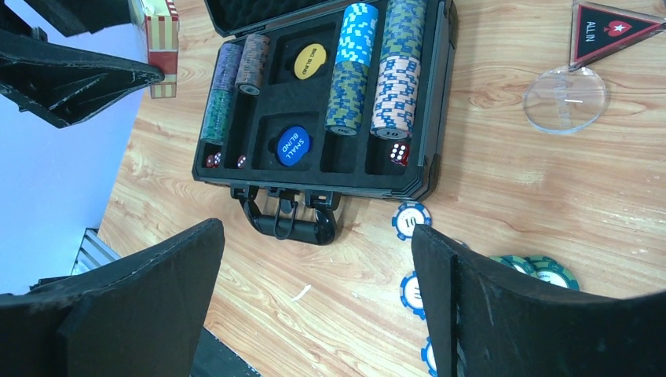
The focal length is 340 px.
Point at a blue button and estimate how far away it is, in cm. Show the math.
Location: (294, 139)
Edges: (279, 159), (306, 132)
Apparent size = sqrt((306 - 279)^2 + (159 - 132)^2) = 38 px
Real size ≈ 4.6 cm
Depth = focal length * real size / apparent size = 340 * 4.6 / 38 = 41.2 cm
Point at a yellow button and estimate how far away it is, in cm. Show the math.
Location: (311, 59)
Edges: (295, 75), (323, 47)
Apparent size = sqrt((323 - 295)^2 + (75 - 47)^2) = 40 px
Real size ≈ 4.7 cm
Depth = focal length * real size / apparent size = 340 * 4.7 / 40 = 40.0 cm
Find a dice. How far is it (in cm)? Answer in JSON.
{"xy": [400, 147], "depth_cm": 30.6}
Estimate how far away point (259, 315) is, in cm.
41.8
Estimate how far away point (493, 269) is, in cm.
8.8
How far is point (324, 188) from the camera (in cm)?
33.5
